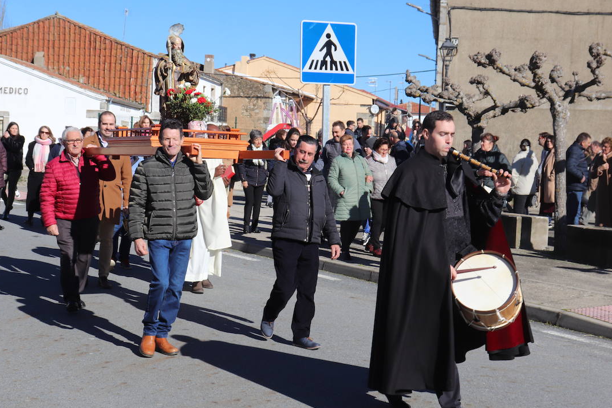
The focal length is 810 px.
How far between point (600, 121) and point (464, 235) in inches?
1093

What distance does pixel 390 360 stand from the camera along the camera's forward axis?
518cm

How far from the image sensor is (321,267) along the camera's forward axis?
11911mm

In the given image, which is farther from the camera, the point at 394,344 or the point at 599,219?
the point at 599,219

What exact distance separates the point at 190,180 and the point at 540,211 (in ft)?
36.5

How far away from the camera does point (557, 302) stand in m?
9.29

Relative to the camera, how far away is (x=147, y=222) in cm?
683

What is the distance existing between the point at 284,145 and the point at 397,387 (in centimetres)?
816

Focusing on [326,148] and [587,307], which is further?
[326,148]

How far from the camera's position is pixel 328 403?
5616 millimetres

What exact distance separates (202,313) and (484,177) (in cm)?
395

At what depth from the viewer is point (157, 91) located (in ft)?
29.7

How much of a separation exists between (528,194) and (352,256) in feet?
17.1

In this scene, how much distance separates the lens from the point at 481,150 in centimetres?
1428

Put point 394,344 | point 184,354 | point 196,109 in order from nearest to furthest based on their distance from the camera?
point 394,344 < point 184,354 < point 196,109

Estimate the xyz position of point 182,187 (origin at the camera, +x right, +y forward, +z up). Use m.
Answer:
(-1.06, 6.93, 0.14)

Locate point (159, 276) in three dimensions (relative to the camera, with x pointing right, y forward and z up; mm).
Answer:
(-1229, 6792, -610)

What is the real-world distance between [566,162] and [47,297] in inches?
367

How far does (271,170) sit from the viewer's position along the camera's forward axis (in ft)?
26.3

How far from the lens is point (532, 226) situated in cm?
1396

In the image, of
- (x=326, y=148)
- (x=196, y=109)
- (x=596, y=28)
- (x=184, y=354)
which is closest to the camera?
(x=184, y=354)

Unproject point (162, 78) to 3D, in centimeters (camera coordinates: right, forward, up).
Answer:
(-158, 890, 138)
